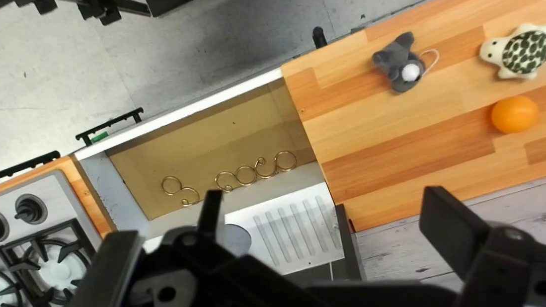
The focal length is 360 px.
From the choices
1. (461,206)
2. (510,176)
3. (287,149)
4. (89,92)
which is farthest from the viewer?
(89,92)

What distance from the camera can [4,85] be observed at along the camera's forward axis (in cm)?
109.1

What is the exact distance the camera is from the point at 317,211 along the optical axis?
48.7cm

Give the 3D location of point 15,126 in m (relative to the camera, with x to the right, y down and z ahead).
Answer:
(-0.808, -0.085, 1.125)

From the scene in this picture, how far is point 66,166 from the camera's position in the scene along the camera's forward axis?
0.52m

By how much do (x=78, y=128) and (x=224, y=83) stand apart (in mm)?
480

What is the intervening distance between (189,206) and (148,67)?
0.55 m

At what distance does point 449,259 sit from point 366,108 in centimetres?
31.7

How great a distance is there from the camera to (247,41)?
3.200ft

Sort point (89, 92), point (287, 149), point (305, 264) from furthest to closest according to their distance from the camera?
point (89, 92) > point (287, 149) > point (305, 264)

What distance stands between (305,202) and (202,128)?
0.21 metres

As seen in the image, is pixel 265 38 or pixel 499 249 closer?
pixel 499 249

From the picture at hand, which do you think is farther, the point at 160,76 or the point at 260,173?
the point at 160,76

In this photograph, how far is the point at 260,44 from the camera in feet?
3.19

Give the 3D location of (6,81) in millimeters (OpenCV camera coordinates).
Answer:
(-806, -217, 1087)

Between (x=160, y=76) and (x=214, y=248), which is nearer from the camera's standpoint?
(x=214, y=248)

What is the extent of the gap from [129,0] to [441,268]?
47.2cm

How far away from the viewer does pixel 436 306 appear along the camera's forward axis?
0.09 metres

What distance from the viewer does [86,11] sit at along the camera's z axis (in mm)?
369

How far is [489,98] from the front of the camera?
0.42m

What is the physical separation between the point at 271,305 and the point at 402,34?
0.38 meters

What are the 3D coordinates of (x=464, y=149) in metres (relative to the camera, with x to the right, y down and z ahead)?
(0.227, -0.004, 0.438)

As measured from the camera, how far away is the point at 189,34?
0.98m
